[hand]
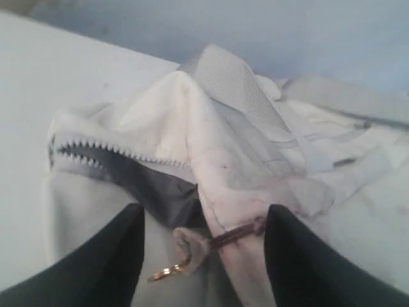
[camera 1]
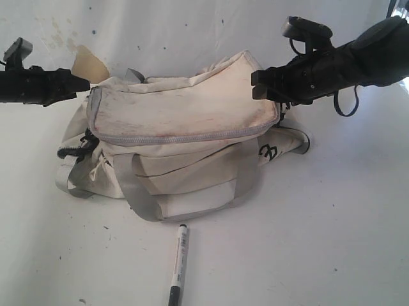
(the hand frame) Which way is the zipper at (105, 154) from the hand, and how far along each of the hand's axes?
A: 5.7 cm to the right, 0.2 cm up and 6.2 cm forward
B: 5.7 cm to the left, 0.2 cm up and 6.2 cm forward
B: 5.7 cm to the left, 0.2 cm up and 6.2 cm forward
